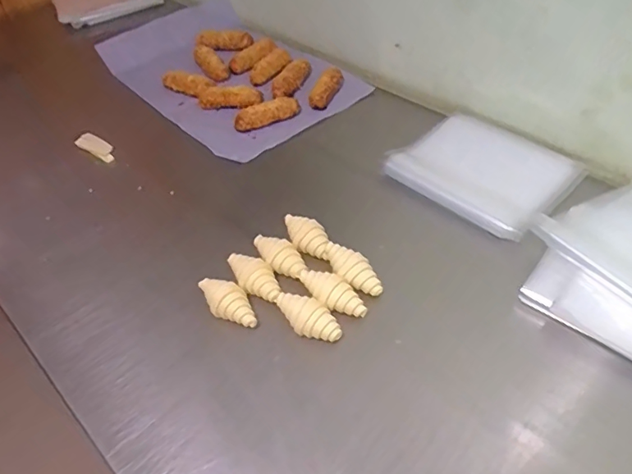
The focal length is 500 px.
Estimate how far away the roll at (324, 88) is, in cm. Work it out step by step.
Opposite edges: (338, 68), (312, 108)
Actual span: about 9.9 cm
Apparent span = sqrt((338 - 312)^2 + (108 - 68)^2) = 48 px
Depth = focal length * actual span / apparent span = 500 * 9.9 / 48 = 103.1 cm
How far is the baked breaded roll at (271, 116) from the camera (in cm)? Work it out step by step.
Opposite edges: (234, 124), (299, 104)
Actual span: about 13.4 cm
Apparent span = sqrt((299 - 234)^2 + (124 - 104)^2) = 68 px
Depth = focal length * actual span / apparent span = 500 * 13.4 / 68 = 98.5 cm
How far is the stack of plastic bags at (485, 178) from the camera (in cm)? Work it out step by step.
Opposite edges: (384, 165), (586, 173)
Actual span: about 33.6 cm
Apparent span = sqrt((586 - 384)^2 + (173 - 165)^2) = 202 px
Depth = focal length * actual span / apparent span = 500 * 33.6 / 202 = 83.2 cm
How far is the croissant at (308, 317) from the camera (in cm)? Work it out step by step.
Opposite edges: (279, 294), (338, 340)
Actual span: about 9.7 cm
Apparent span = sqrt((338 - 279)^2 + (340 - 294)^2) = 75 px
Depth = focal length * actual span / apparent span = 500 * 9.7 / 75 = 64.7 cm
